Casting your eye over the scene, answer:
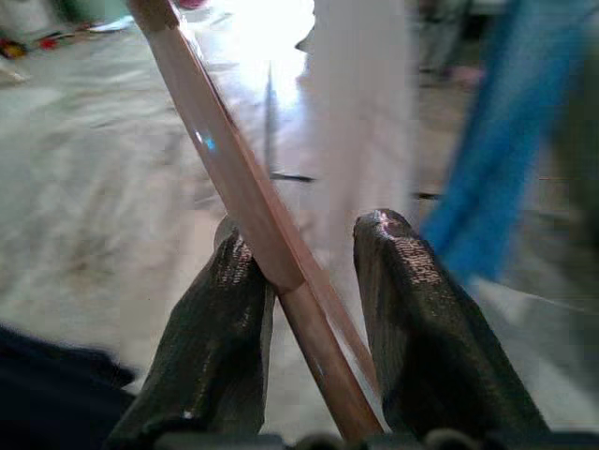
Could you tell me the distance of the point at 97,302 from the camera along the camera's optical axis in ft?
3.003

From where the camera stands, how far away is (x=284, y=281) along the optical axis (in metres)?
0.073

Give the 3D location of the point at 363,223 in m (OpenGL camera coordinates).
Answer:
(0.015, 0.000, -0.091)

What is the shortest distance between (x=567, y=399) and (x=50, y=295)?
118.1cm

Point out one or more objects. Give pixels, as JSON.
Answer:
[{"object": "pink hanger", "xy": [239, 183]}]

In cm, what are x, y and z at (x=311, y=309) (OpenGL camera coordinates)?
(0.2, -1.7, -7.3)

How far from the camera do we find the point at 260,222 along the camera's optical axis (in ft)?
0.239

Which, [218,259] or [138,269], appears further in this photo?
[138,269]

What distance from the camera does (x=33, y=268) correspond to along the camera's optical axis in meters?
0.985

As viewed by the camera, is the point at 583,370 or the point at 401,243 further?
the point at 583,370

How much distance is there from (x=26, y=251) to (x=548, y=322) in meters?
1.315

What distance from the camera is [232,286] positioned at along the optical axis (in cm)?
6.6

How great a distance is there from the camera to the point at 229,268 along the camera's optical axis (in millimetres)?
70

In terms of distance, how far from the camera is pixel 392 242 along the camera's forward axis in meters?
0.076

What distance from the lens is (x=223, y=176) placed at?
0.073 metres

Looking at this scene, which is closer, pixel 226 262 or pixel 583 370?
pixel 226 262
